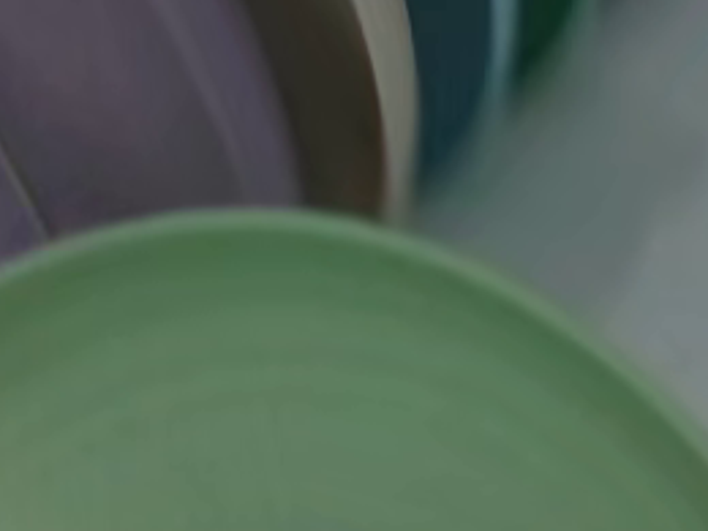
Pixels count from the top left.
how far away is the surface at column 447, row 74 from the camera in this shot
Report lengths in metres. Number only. 0.361
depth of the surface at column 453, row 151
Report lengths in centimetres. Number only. 37.8
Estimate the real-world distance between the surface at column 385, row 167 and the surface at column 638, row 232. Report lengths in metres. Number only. 0.112
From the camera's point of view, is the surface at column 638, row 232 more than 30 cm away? yes
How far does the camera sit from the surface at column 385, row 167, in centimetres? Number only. 33.9
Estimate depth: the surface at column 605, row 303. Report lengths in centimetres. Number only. 41.6
